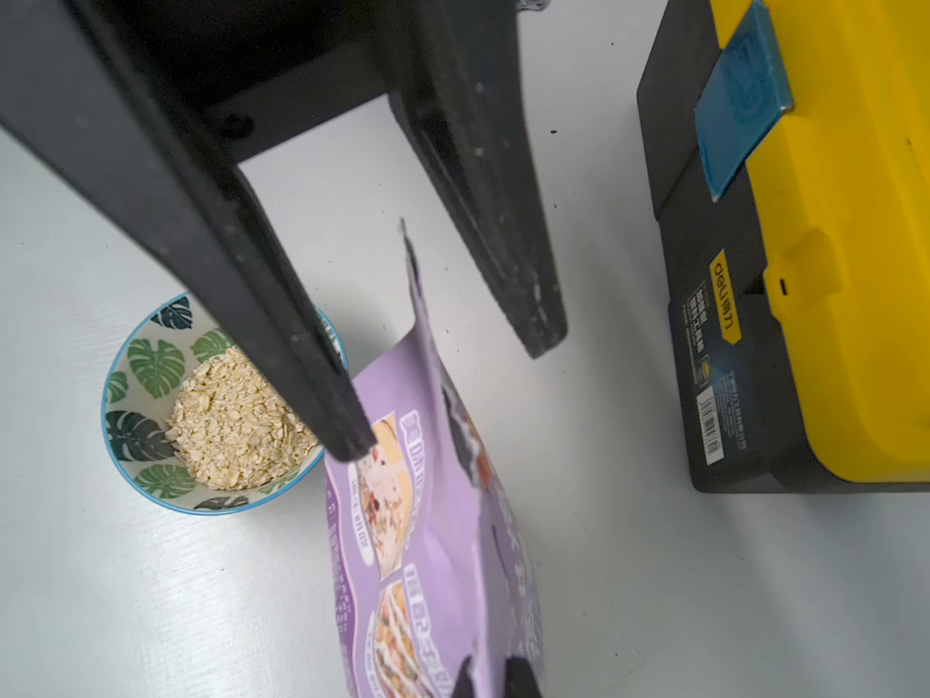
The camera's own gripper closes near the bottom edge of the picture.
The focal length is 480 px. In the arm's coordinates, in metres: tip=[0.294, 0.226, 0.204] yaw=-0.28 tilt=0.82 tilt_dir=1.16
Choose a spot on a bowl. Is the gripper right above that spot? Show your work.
Bowl: at (177, 338)
Spot straight below the gripper: (447, 622)
Error right in the picture: about -0.162 m
Error up in the picture: about 0.140 m
Picture right, in the arm's axes = (cos(yaw), sin(yaw)) = (cos(-0.28), sin(-0.28)) = (0.961, -0.276)
Picture up, in the arm's axes = (-sin(yaw), cos(yaw)) = (0.276, 0.961)
Move = error right * picture right + error up * picture up = -0.162 * (0.961, -0.276) + 0.140 * (0.276, 0.961) = (-0.117, 0.179) m
Goal = tip + move = (0.294, 0.226) + (-0.117, 0.179) = (0.177, 0.405) m
Length of the move = sqrt((-0.117)^2 + 0.179^2) = 0.214 m
Lined up (within 0.02 m)? 0.214 >= 0.02, so no
